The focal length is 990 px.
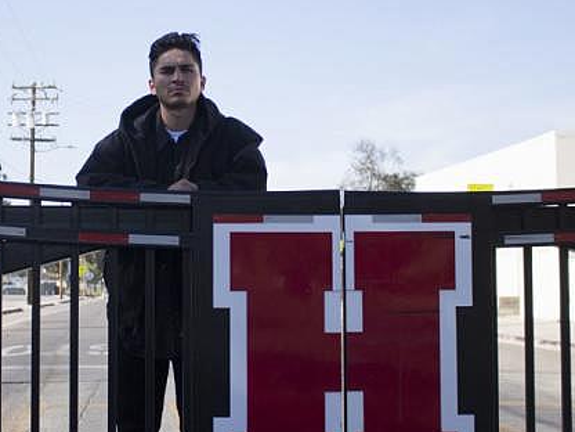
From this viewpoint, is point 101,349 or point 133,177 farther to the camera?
point 101,349

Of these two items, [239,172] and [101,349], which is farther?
[101,349]

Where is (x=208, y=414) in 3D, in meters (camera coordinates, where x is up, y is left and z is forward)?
(-0.75, 0.30, 3.76)

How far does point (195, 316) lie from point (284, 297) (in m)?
0.34

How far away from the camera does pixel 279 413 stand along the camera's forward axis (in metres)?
3.77

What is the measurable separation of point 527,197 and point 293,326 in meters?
1.07

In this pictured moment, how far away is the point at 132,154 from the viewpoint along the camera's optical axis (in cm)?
436

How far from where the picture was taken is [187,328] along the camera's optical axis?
379 centimetres

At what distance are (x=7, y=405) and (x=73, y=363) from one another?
732 centimetres

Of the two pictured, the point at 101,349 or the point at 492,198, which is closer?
the point at 492,198

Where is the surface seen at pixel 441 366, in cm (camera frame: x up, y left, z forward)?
(-57, -58, 388)

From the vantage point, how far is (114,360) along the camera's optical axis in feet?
12.9

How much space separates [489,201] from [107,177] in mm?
1606

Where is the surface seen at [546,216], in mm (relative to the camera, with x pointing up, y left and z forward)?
(-1, -1069, 4230)

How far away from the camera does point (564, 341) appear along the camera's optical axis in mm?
4145

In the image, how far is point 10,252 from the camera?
3.92 m

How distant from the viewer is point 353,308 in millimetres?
3795

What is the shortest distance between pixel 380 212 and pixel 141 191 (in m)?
0.93

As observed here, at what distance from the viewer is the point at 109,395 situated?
157 inches

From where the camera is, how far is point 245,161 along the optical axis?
436 centimetres

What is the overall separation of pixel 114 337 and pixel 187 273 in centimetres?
44
